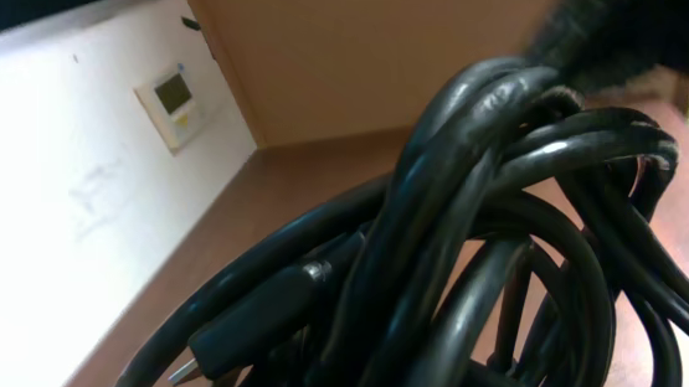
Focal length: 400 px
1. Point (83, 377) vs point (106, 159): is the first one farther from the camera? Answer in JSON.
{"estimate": false}
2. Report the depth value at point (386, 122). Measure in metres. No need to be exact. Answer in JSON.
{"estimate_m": 0.86}
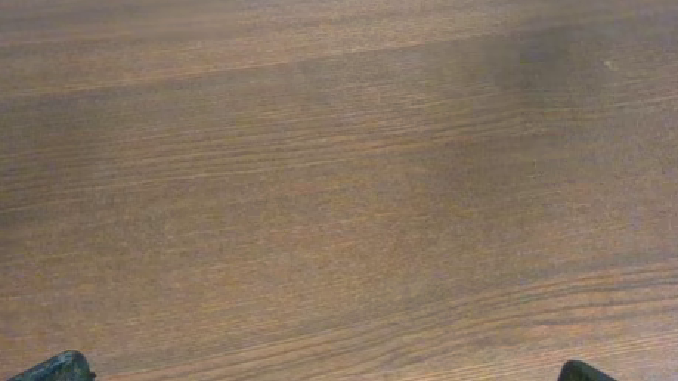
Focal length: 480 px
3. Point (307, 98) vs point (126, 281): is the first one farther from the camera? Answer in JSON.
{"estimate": true}
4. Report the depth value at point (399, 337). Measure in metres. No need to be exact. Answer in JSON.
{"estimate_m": 0.35}
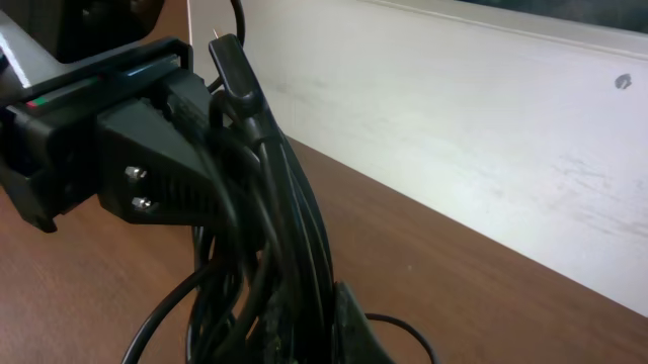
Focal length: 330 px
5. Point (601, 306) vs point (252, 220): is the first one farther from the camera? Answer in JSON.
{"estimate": true}
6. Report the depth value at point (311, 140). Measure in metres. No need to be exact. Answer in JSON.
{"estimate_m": 0.87}
